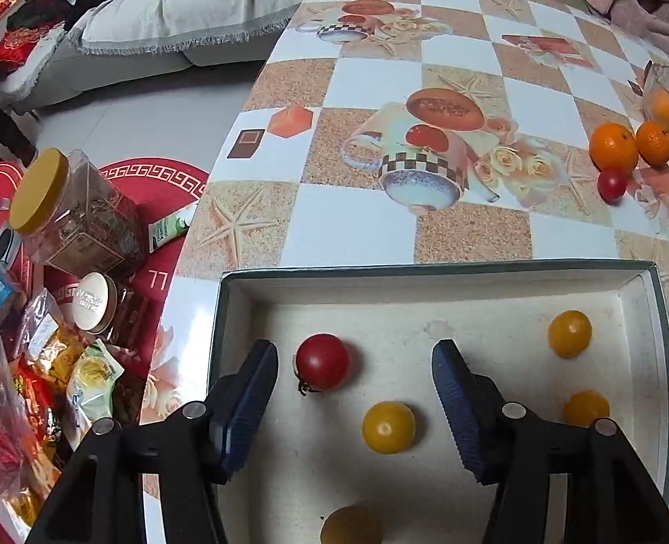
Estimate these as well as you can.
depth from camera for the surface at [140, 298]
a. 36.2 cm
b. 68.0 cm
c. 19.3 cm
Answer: a. 36.2 cm
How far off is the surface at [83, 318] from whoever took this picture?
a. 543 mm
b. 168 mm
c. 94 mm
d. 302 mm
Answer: d. 302 mm
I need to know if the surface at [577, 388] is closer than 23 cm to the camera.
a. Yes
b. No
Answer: a. Yes
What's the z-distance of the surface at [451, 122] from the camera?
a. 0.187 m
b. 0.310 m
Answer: a. 0.187 m
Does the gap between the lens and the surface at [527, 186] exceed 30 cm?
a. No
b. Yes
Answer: a. No
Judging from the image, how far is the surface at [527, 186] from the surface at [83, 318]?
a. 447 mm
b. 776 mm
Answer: a. 447 mm
